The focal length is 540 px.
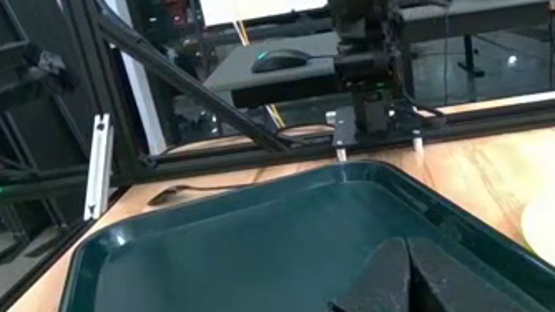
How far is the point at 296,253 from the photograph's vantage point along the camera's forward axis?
0.515 metres

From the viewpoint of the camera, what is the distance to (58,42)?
329.2cm

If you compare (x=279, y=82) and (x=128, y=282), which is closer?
(x=128, y=282)

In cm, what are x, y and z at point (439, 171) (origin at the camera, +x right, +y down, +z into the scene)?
(19.7, 1.9, 63.4)

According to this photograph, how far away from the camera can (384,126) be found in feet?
2.458

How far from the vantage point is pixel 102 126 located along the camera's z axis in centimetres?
77.6

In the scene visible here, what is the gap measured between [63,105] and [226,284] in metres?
2.870

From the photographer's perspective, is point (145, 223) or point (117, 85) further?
point (117, 85)

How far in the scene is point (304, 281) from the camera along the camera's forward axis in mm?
463

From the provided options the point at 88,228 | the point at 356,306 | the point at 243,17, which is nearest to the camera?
the point at 356,306

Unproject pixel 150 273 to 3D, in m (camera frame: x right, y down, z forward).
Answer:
(-0.118, 0.112, 0.538)

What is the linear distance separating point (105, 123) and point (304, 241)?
0.377 meters

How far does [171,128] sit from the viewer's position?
3949mm

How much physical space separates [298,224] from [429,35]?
63.4cm

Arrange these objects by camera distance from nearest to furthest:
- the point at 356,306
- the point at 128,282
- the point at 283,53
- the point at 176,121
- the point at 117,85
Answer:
the point at 356,306
the point at 128,282
the point at 117,85
the point at 283,53
the point at 176,121

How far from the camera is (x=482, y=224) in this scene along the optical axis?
42.2cm

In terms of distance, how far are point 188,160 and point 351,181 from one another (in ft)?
0.951

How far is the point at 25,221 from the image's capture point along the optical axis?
9.729 feet

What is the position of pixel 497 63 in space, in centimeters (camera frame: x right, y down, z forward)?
(136.3, -57.3, 318.8)

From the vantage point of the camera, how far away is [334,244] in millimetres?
513

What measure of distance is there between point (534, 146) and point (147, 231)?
1.569 ft

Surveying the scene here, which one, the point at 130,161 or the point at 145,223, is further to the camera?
the point at 130,161

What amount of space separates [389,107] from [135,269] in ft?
1.298
